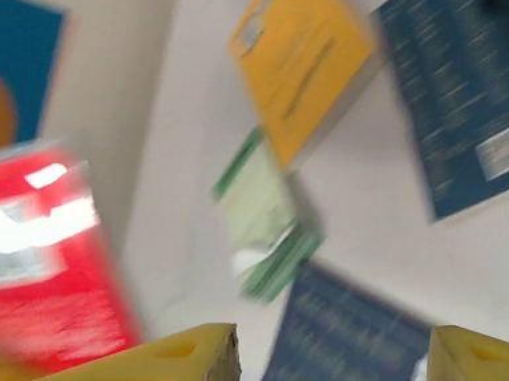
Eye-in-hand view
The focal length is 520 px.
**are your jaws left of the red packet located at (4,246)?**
No

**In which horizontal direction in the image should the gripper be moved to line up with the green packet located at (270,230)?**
Left

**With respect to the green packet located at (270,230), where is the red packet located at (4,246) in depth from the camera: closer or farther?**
Closer

